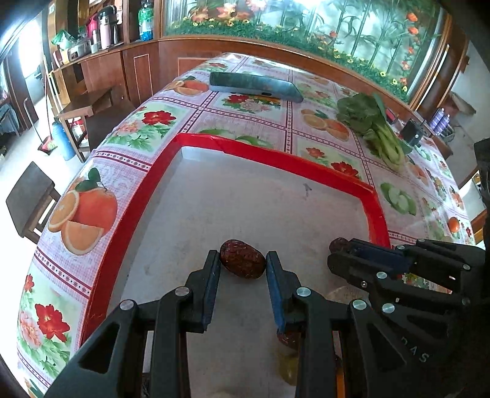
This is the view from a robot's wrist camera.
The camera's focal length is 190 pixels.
If the flower-and-fruit printed cloth located at (147, 122) were slid sideways to the nearer side edge of the photo, which edge would it reach, left or right?
left
Turn the image a quarter turn anticlockwise: which of the dark phone or the wrinkled dark red date is then nearer the left-hand edge?
the dark phone
If a gradient fades the image to black at its bottom edge, which of the wrinkled dark red date or the dark phone would be dimmed more?
the wrinkled dark red date
